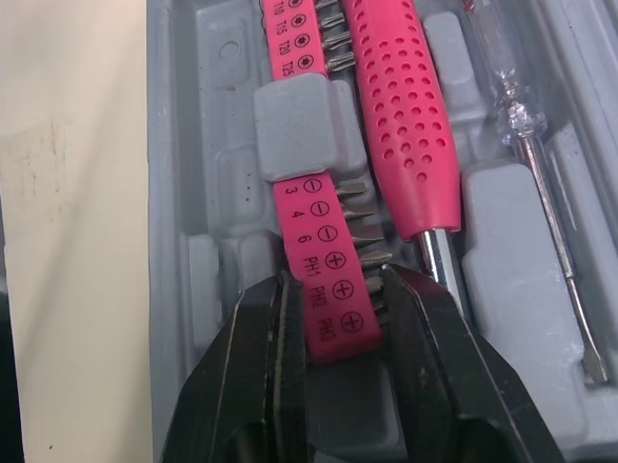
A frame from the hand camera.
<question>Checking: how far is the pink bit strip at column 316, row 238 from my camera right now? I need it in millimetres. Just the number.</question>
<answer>106</answer>
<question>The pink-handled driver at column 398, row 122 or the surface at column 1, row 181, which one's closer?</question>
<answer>pink-handled driver at column 398, row 122</answer>
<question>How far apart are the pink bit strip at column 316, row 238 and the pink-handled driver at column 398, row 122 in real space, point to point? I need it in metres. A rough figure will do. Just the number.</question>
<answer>0.04</answer>
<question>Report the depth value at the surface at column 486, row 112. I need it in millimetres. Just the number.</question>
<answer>111</answer>
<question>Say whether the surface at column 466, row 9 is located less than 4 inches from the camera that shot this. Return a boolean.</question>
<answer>False</answer>
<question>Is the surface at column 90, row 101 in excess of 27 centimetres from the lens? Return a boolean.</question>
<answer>False</answer>
